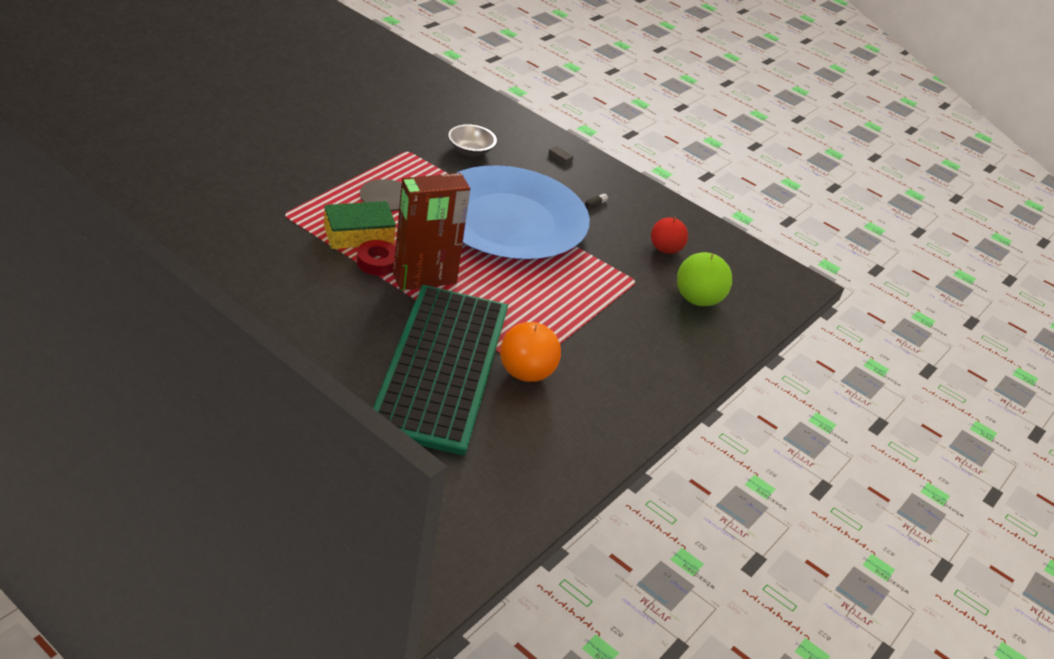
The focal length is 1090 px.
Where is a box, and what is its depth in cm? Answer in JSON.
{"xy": [431, 230], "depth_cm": 154.4}
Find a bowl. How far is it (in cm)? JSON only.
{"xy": [472, 140], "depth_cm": 193.7}
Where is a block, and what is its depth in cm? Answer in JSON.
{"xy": [561, 155], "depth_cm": 193.5}
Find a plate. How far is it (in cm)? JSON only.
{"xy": [521, 213], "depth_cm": 179.0}
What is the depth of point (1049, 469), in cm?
275.1
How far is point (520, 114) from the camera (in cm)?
204.6
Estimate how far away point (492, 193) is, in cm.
182.0
